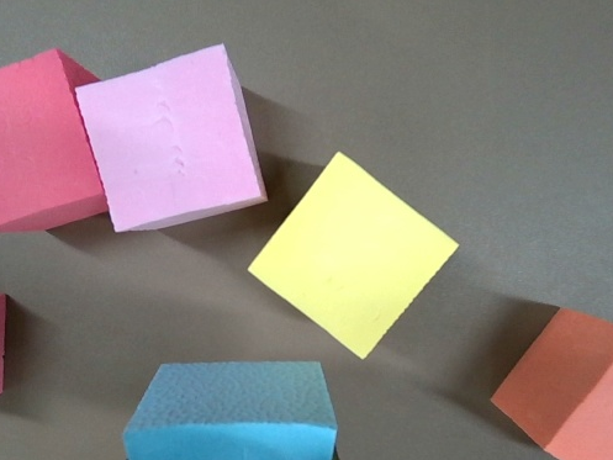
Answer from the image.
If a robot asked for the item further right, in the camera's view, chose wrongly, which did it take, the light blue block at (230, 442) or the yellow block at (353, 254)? the light blue block
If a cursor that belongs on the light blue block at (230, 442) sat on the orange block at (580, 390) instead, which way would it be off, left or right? right
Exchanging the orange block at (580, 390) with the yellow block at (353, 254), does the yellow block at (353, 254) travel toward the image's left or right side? right
